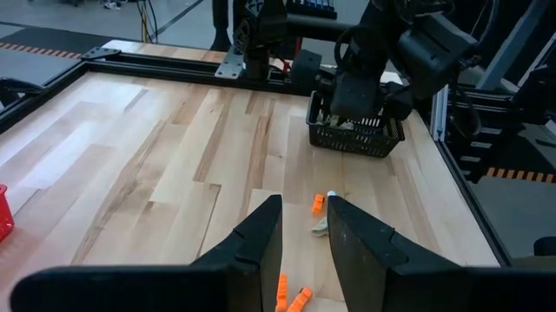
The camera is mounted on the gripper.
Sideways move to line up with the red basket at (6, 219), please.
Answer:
0.311 m left.
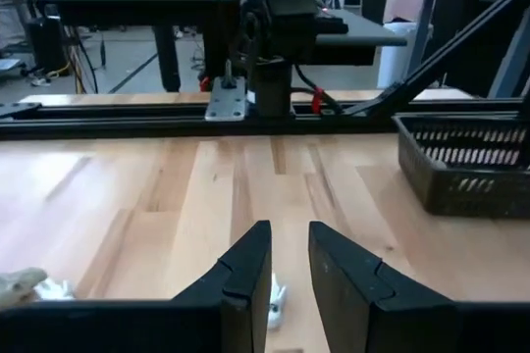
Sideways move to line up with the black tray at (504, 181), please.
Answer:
0.178 m right.
